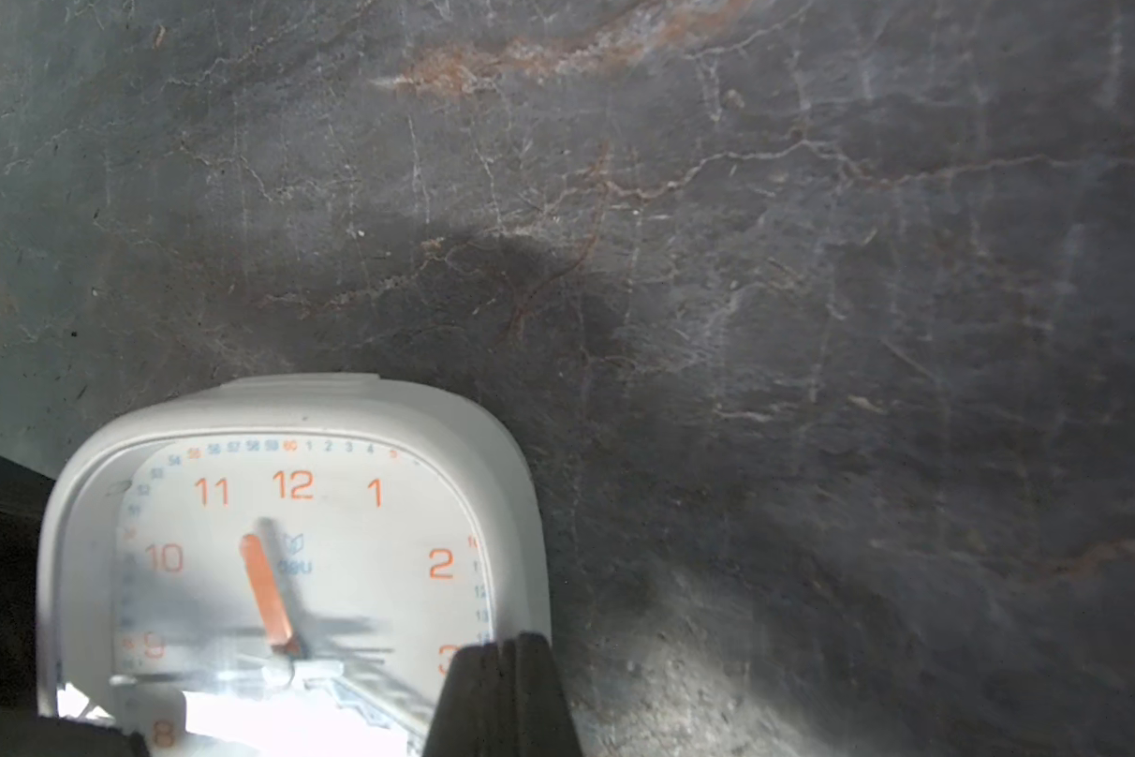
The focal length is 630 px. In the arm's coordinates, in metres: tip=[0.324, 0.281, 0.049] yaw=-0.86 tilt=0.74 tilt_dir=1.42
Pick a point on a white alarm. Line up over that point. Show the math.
White alarm: pixel (297, 530)
Going straight down, the gripper lands at: (601, 614)
Offset right in the image ~ -0.047 m
Offset up in the image ~ 0.018 m
Image right, in the arm's axes = (cos(yaw), sin(yaw)) = (cos(-0.86), sin(-0.86)) = (0.652, -0.758)
Image up, in the arm's axes = (-sin(yaw), cos(yaw)) = (0.758, 0.652)
Move = offset right * image right + offset up * image up = -0.047 * (0.652, -0.758) + 0.018 * (0.758, 0.652) = (-0.017, 0.047) m
New position = tip + move = (0.324, 0.281) + (-0.017, 0.047) = (0.307, 0.328) m
Length of the move = sqrt((-0.017)**2 + 0.047**2) = 0.050 m
Lined up before the move (within 0.02 m)? 0.050 >= 0.02, so no
